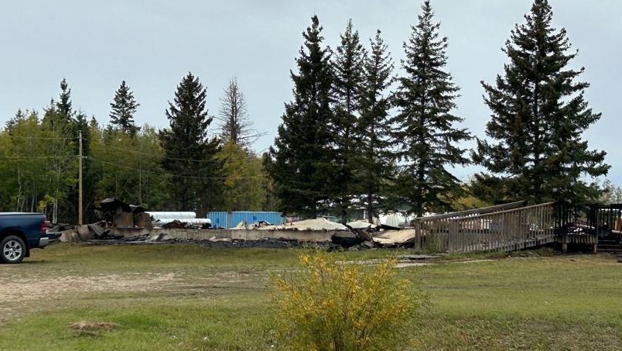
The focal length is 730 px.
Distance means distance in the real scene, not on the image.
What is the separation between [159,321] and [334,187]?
36944mm

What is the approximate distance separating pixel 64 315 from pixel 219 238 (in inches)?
1021

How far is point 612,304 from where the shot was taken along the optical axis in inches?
533

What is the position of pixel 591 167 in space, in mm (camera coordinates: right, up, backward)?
(14118, 390, -36250)

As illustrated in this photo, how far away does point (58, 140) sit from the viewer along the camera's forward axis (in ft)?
244

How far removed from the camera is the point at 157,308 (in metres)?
12.7

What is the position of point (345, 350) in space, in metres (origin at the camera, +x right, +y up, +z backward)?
(0.43, -2.17, -9.06)

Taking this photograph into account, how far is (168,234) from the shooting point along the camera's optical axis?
128ft

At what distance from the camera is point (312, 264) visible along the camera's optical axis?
30.0 feet

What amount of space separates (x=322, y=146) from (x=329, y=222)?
11.9m

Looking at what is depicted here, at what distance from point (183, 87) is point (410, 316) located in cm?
6731

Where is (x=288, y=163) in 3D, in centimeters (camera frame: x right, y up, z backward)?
(-159, 87, -5109)

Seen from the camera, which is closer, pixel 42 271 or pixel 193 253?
pixel 42 271

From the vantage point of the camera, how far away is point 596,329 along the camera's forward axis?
1151 cm

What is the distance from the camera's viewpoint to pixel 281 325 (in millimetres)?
9363

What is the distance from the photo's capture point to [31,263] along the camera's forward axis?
73.5ft

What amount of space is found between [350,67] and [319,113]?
12.5ft

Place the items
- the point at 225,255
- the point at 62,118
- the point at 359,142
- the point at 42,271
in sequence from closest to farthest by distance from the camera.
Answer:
the point at 42,271
the point at 225,255
the point at 359,142
the point at 62,118

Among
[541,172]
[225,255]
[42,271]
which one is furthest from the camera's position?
[541,172]

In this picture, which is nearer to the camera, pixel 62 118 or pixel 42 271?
pixel 42 271

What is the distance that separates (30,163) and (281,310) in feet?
224

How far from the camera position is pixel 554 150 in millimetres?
36351

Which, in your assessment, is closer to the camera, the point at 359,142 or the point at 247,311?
the point at 247,311
